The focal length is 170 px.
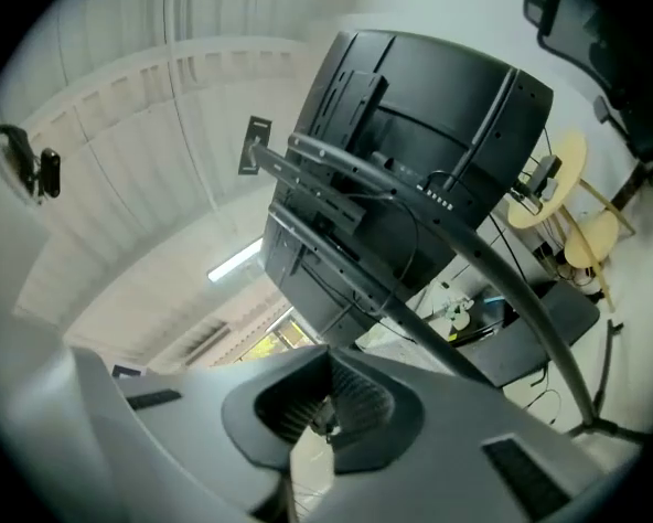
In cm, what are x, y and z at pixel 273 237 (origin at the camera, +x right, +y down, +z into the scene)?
(-26.4, -11.7, 79.1)

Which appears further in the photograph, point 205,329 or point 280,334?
point 280,334

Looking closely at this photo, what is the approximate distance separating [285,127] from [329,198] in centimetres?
204.0

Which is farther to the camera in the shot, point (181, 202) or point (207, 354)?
point (207, 354)

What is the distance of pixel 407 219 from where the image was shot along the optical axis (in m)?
0.368

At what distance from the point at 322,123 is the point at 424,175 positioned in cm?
29.6

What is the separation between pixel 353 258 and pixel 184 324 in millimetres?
3353

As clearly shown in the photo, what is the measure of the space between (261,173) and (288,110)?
0.861 meters

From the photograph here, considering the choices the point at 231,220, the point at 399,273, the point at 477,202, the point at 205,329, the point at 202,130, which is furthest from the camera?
the point at 205,329

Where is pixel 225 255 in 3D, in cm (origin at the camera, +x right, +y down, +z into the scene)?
(-156.7, -8.9, 234.5)

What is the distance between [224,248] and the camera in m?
2.252

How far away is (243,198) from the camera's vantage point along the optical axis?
5.766 ft

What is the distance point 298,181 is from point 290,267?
30.6 cm

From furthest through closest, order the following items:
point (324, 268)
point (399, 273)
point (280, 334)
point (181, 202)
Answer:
point (280, 334) → point (181, 202) → point (324, 268) → point (399, 273)

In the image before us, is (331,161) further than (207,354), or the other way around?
(207,354)

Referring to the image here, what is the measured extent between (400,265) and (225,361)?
5.890 metres

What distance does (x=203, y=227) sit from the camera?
176.0cm

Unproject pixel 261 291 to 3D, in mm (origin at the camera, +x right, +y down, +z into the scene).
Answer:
(-1585, 751, 3899)

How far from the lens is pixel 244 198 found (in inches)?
69.74

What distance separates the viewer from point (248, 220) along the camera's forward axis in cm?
228.2

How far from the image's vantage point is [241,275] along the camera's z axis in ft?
9.694

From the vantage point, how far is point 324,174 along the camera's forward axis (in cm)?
40.9

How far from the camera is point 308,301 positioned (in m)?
0.748
